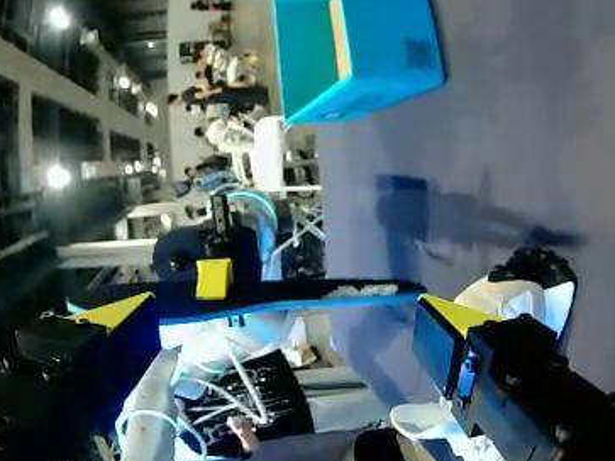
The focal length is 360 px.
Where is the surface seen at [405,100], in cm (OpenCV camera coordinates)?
(15.8, -20.0, 52.3)

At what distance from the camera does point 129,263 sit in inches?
242.57

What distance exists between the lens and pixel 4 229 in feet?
15.058

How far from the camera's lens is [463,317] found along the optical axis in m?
0.094

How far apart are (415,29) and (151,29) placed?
8.313 m

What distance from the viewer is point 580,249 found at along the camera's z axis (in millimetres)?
268

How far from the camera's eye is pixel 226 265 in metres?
0.270

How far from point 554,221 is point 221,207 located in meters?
0.332

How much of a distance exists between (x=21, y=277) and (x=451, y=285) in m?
7.033

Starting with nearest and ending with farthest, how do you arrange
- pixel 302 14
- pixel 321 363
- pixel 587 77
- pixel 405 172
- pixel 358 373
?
pixel 587 77 → pixel 405 172 → pixel 302 14 → pixel 358 373 → pixel 321 363

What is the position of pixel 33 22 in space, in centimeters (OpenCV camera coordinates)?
(-529.4, -373.2, 443.0)

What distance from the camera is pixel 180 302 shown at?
242 millimetres

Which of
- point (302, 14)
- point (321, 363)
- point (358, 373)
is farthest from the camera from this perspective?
point (321, 363)

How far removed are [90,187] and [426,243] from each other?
779.0 cm

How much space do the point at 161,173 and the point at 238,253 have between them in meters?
7.664

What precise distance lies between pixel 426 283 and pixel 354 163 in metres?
0.323

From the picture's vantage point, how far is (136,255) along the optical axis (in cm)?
615.5

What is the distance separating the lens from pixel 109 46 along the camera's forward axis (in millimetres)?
6420

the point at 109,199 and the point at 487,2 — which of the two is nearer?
the point at 487,2

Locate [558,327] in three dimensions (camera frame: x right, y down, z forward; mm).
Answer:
(252, 110, 288)

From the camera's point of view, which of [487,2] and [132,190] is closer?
[487,2]

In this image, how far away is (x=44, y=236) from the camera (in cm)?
570.2

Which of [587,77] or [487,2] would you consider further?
[487,2]
